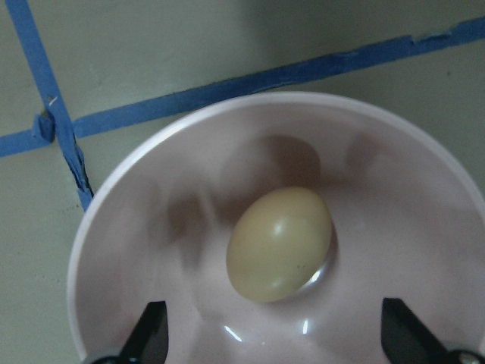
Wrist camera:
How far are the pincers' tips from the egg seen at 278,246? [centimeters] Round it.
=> 3
